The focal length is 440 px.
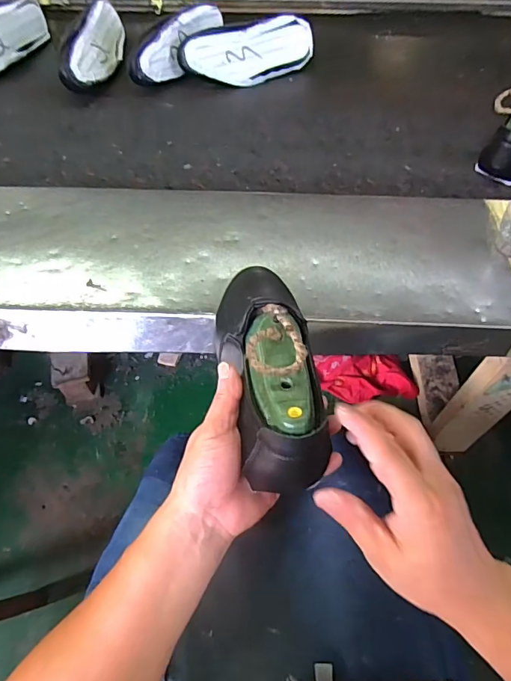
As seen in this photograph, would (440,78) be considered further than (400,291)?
Yes

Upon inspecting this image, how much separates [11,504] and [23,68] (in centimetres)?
98.0

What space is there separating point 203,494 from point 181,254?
32.6 cm

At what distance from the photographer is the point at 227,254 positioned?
55.7 cm

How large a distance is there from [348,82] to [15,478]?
1.180 meters

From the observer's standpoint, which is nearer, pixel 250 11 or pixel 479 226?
pixel 479 226

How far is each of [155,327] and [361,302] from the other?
0.240 metres

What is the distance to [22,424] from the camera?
3.786 feet

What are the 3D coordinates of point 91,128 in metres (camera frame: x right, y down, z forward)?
(-0.292, -0.376, 0.795)

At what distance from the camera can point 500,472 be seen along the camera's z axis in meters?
1.090

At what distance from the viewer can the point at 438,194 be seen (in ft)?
2.268

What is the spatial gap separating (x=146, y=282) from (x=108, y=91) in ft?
1.847

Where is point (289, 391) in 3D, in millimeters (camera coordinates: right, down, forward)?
(25, 37, 314)

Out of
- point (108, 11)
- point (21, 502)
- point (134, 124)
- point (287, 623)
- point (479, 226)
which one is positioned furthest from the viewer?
point (21, 502)

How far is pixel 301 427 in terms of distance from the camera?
29.7cm

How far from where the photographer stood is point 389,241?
570 mm

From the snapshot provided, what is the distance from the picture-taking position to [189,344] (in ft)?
1.684

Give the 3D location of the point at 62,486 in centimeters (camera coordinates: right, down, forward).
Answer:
(-47.7, 36.2, 106.7)

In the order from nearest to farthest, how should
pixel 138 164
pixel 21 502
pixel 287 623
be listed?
pixel 287 623 → pixel 138 164 → pixel 21 502

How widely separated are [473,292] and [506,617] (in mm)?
359

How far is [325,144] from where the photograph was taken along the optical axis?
2.504ft

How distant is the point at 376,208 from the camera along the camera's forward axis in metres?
0.605

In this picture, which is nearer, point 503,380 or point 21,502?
point 503,380
